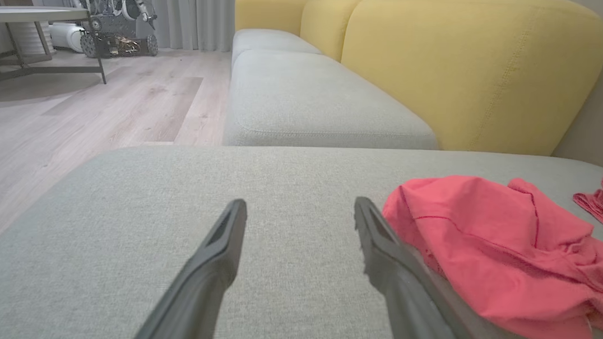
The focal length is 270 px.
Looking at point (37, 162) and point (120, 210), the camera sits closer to point (120, 210).
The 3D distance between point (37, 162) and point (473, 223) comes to 1405 millimeters.
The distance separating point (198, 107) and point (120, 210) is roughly 1494 millimeters.
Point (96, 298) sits 212 millimeters from the camera.
